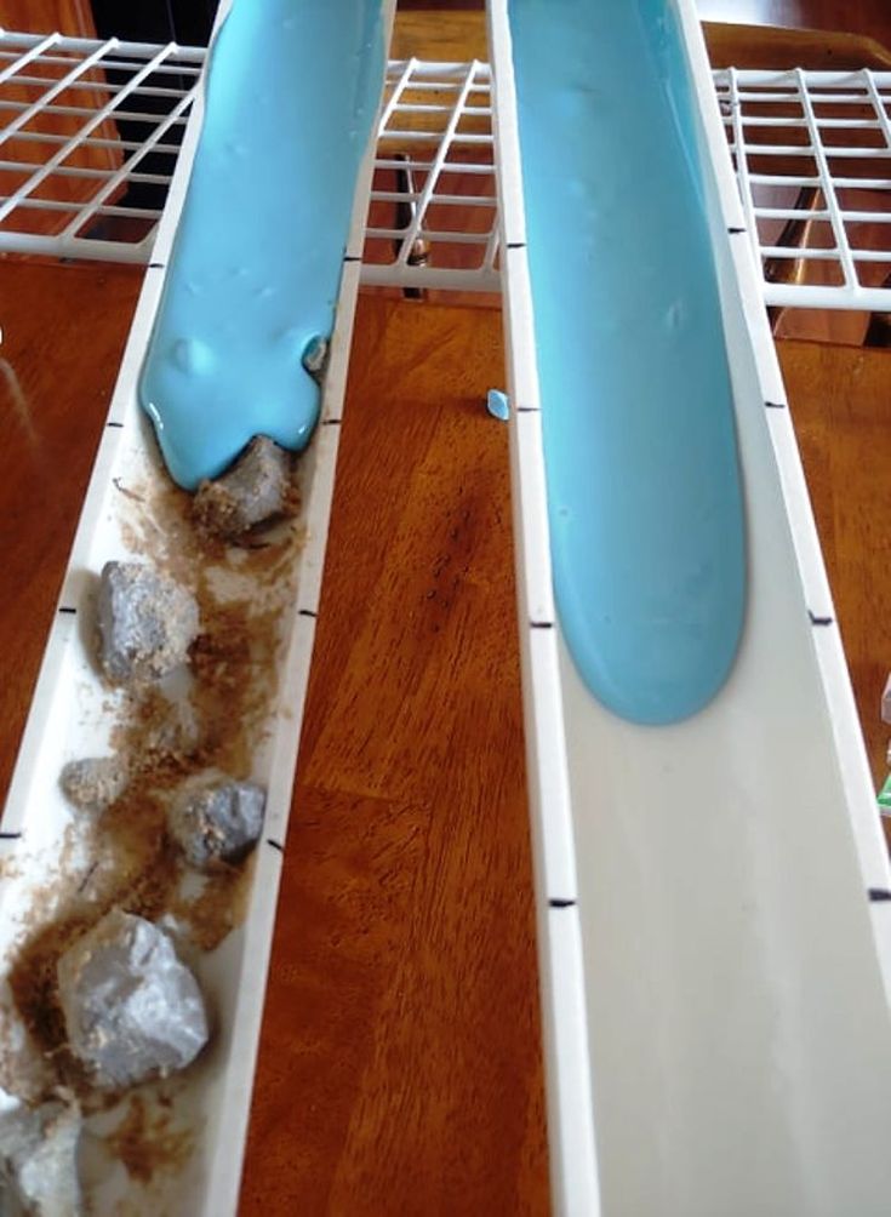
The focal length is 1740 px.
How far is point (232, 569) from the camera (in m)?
0.526
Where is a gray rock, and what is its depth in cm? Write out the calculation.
Location: (129, 1003)
Edges: (102, 918), (155, 1076)
Size in pixels = sqrt((155 - 102)**2 + (1076 - 918)**2) = 167 px
Real size ~ 4.0 cm
Depth = focal length * real size / size in pixels = 1740 * 4.0 / 167 = 41.7 cm
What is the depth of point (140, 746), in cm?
47.9
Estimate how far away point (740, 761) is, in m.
0.484
